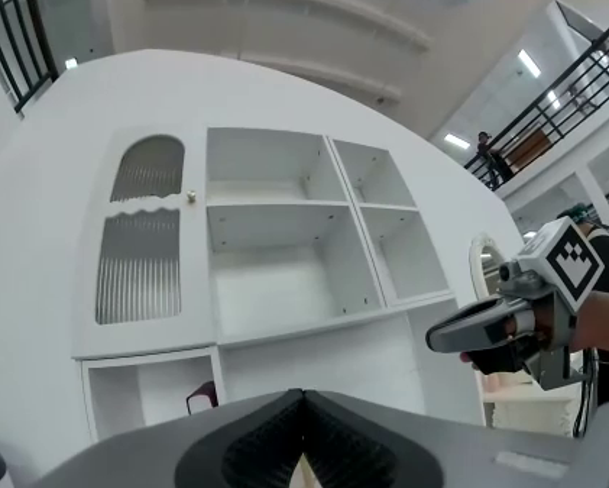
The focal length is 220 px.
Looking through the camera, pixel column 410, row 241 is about 30.5 in away.
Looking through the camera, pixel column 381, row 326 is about 29.8 in away.
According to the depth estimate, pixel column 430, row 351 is 26.6 in from the camera.
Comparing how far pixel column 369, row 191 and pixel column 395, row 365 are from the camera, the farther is pixel column 369, row 191.
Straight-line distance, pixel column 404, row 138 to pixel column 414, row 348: 59.3 in.
